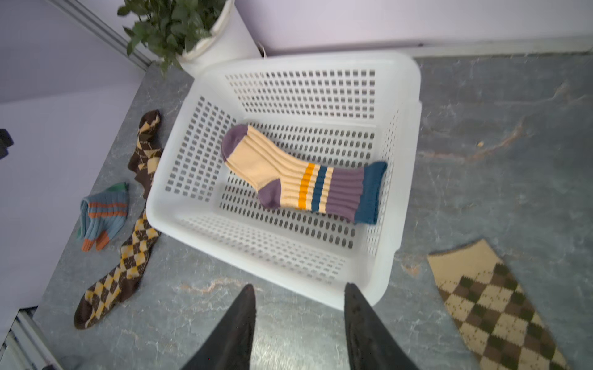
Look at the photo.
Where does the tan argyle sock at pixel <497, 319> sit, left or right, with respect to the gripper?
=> right
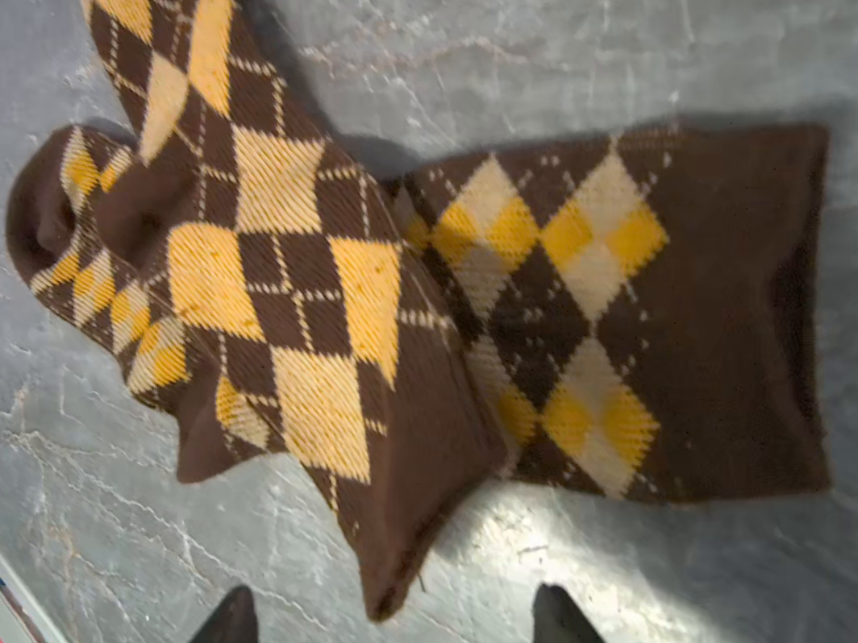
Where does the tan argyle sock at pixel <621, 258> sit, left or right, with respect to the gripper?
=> right
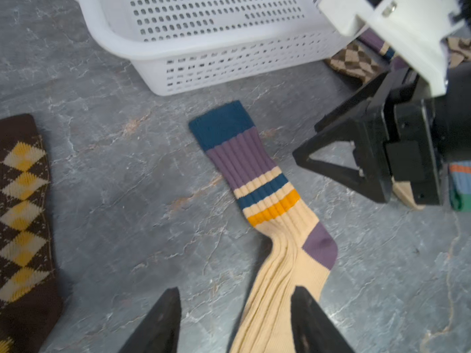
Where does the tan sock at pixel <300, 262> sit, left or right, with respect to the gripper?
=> right
